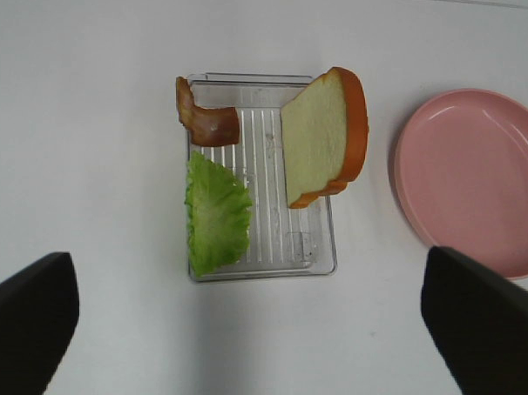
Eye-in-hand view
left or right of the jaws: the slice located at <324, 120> Hmm, right.
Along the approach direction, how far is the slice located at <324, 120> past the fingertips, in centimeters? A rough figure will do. 25 cm or so.
